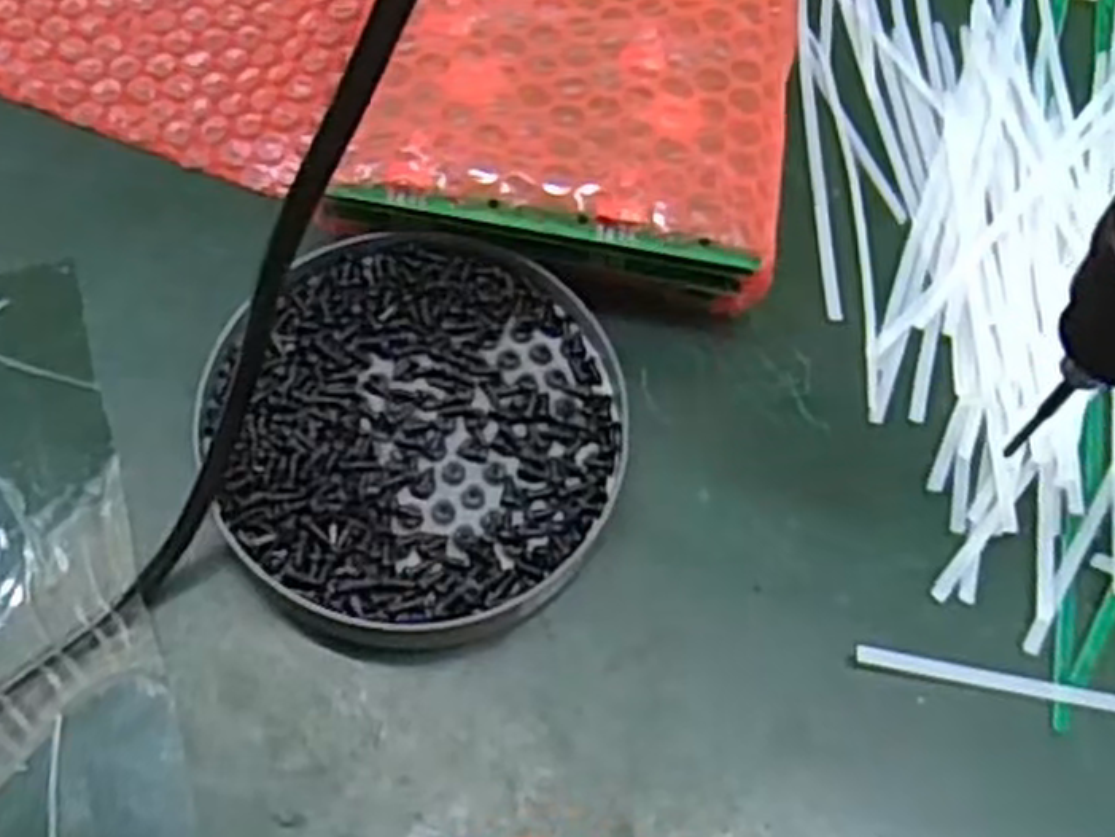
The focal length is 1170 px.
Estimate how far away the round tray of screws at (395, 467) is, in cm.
32.0
